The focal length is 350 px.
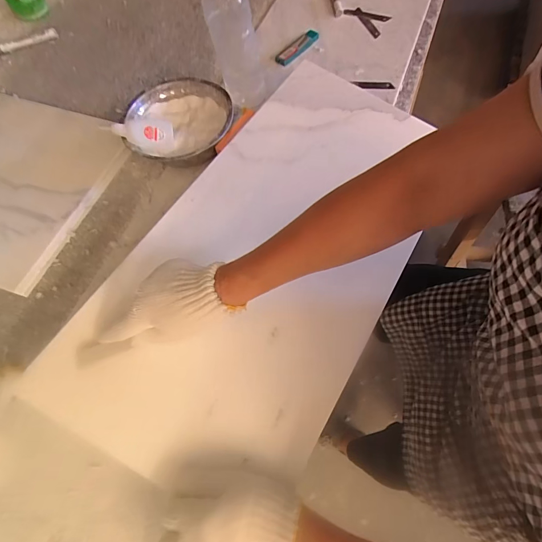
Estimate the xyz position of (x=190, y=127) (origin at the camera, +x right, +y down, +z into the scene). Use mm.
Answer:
(-118, -221, 568)

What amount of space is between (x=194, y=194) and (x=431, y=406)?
0.46m

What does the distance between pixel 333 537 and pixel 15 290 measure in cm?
49.0

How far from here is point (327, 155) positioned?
20.15 inches

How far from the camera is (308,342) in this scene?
41.3 cm

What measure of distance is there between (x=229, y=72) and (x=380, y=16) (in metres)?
0.35

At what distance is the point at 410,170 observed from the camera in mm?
291

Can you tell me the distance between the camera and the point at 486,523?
1.236 ft

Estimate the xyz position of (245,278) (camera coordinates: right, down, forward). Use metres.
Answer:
(-0.021, 0.008, 0.340)

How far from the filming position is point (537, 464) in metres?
0.18

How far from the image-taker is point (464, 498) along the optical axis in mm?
409

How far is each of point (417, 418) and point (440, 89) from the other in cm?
175.0

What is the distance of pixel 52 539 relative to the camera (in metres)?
0.38

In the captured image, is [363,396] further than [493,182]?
Yes

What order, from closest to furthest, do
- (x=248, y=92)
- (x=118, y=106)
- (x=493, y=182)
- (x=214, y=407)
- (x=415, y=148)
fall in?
(x=493, y=182), (x=415, y=148), (x=214, y=407), (x=248, y=92), (x=118, y=106)

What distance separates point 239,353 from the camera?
0.41 metres

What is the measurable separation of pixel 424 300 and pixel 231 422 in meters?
0.34

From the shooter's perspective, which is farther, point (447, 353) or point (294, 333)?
point (447, 353)

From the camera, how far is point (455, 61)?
1.67 metres

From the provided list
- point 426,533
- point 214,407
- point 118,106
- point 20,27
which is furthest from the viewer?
point 426,533

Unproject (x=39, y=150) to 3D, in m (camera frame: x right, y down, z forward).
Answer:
(-0.355, -0.188, 0.614)

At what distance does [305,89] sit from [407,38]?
0.852ft

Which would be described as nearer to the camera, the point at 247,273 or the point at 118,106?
the point at 247,273
